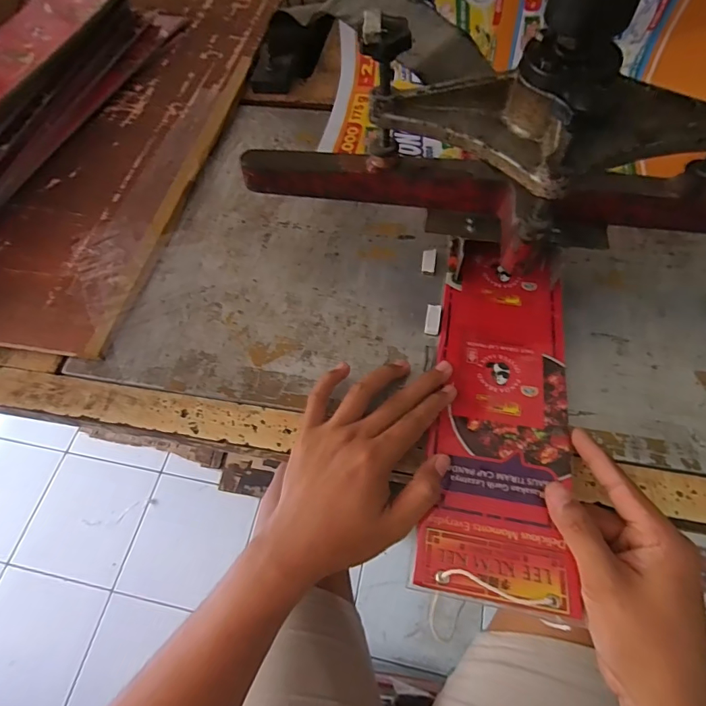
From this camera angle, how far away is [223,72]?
1.936 ft

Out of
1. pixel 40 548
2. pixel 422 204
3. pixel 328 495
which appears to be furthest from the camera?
pixel 40 548

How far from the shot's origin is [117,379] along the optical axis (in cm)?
38.1

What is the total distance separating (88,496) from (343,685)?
3.398ft

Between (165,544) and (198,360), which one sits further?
(165,544)

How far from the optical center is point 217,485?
1.252 metres

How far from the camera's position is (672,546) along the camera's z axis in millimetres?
268

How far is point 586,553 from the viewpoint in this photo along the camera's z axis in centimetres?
27.7

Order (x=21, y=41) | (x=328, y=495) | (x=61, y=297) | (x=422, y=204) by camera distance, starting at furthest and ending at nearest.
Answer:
1. (x=21, y=41)
2. (x=61, y=297)
3. (x=422, y=204)
4. (x=328, y=495)

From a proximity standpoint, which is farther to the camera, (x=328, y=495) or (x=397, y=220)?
(x=397, y=220)

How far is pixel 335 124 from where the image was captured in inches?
21.19

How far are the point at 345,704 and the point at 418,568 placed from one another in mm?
284

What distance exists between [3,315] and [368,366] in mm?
344

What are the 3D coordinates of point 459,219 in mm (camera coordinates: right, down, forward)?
(95, -120, 395)

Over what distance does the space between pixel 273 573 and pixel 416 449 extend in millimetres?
134

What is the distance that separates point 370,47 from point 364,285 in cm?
19.2

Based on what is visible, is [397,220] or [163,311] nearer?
[163,311]

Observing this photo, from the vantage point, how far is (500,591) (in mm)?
280

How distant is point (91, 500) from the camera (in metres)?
1.211

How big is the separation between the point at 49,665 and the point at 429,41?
1.454 meters

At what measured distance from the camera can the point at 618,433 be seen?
0.339 meters

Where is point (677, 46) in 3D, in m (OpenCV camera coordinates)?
(0.351, -0.331, 0.476)

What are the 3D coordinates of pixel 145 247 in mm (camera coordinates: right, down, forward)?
(-211, -107, 448)
